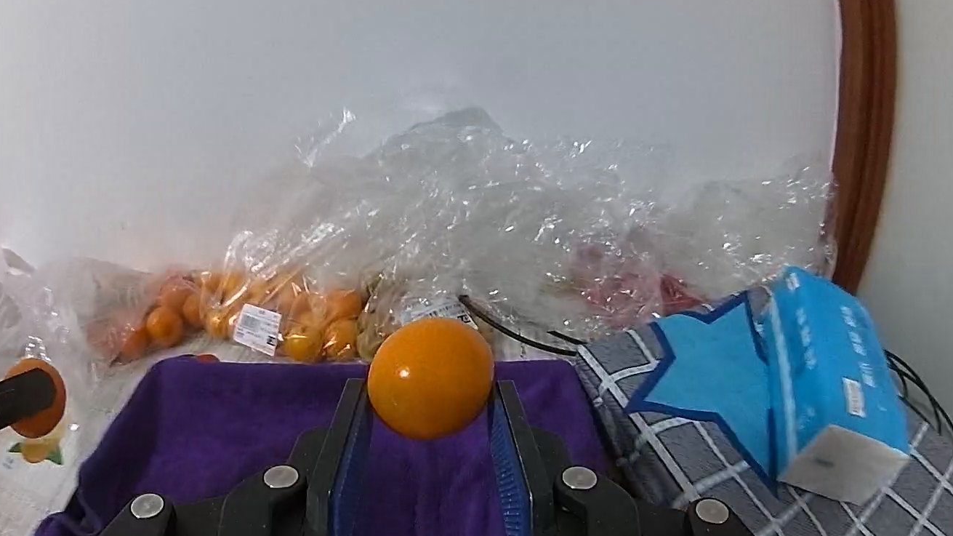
The breadth of the smooth orange fruit at x=431, y=376 is about 0.031 m.
From the viewpoint of this photo, the smooth orange fruit at x=431, y=376 is 0.105 m away.
